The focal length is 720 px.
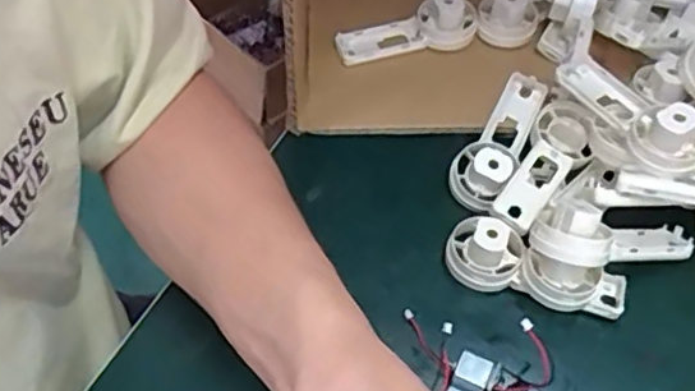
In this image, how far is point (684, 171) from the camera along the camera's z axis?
364 mm

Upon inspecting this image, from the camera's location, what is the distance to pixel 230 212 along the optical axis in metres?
0.320

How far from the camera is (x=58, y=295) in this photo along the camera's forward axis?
1.245 ft

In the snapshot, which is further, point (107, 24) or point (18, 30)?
point (107, 24)

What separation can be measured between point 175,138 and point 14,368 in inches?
5.26

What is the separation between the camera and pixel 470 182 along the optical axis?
40.6cm

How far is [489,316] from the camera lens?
372 millimetres

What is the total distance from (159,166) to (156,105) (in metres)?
0.038

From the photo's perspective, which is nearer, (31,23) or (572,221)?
(31,23)

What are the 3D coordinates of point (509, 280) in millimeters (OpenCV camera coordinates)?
(84, 44, 373)

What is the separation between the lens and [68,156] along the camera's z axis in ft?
1.076

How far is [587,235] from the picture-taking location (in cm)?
35.1

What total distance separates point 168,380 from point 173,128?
4.88 inches

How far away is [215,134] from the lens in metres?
0.356

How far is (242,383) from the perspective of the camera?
34.5 cm

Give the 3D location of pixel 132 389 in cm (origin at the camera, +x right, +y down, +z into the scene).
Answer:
(-10.3, 9.3, 34.1)

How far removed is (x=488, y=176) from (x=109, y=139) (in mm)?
202

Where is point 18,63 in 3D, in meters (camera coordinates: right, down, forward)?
(-0.130, -0.052, 0.280)

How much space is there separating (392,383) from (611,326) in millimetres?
181

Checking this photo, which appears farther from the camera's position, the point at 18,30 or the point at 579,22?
the point at 579,22

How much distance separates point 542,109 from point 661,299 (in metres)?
0.127

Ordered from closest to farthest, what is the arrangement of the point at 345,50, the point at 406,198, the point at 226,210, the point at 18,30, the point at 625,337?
1. the point at 18,30
2. the point at 226,210
3. the point at 625,337
4. the point at 406,198
5. the point at 345,50

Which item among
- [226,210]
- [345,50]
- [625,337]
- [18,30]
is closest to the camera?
[18,30]
